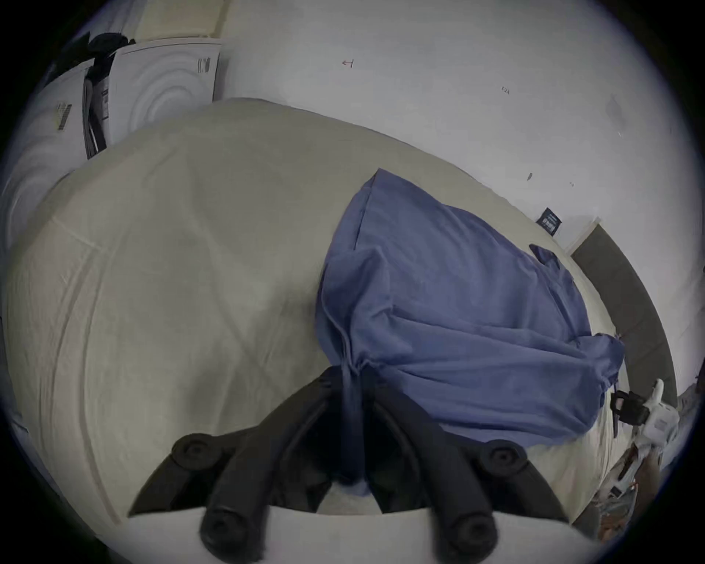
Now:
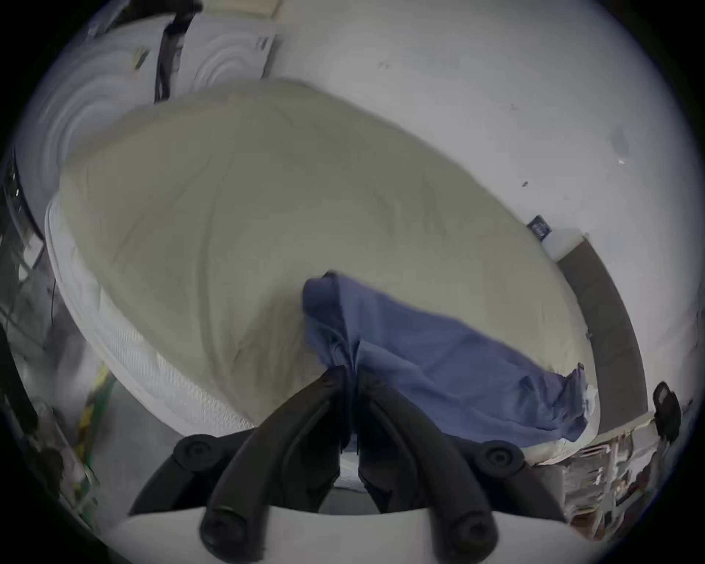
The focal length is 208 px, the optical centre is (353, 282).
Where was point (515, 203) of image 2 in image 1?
[521, 200]
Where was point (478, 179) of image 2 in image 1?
[480, 175]
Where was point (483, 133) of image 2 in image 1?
[479, 122]
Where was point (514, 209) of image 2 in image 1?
[521, 206]
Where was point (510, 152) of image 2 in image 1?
[512, 140]
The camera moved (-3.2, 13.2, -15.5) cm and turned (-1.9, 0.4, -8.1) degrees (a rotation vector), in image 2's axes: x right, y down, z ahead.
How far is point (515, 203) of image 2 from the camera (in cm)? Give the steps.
Match in image 1: (521, 200)
Lens distortion: too large to triangulate
Depth ≈ 92.7 cm
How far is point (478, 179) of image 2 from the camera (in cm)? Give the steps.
Match in image 1: (480, 175)
Lens distortion: too large to triangulate
Depth ≈ 92.0 cm
